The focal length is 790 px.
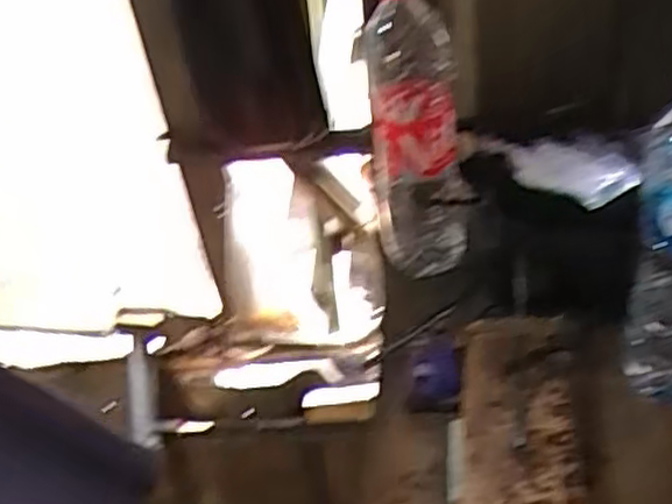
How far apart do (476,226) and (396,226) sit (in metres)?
0.127

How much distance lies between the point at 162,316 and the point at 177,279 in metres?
0.075

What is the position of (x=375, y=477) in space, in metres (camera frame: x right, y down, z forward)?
(0.036, 0.199, 0.699)

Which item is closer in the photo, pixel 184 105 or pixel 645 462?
pixel 645 462

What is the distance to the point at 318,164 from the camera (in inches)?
44.66

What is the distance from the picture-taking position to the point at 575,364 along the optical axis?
2.452 feet

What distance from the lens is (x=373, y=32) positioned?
815mm

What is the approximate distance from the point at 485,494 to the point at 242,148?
60.3 cm

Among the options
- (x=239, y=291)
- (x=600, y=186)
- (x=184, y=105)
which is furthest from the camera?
(x=239, y=291)

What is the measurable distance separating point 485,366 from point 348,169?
1.552 feet

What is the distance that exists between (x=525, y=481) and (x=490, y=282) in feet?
0.745

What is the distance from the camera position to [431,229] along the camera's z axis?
0.926 metres

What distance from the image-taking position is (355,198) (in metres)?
1.199

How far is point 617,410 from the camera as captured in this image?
70.7cm

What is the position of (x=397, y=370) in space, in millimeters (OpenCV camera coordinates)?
(61, 116, 769)

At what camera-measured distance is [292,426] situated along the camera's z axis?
1.395 m

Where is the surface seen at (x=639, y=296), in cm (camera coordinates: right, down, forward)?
(28.4, 4.2, 71.7)

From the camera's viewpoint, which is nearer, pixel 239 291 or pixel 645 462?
pixel 645 462

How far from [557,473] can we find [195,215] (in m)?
0.820

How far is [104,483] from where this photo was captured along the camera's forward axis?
1.023ft

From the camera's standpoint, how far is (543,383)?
0.709m

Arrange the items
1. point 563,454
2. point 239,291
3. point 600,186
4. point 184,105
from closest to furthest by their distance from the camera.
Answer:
point 563,454
point 600,186
point 184,105
point 239,291
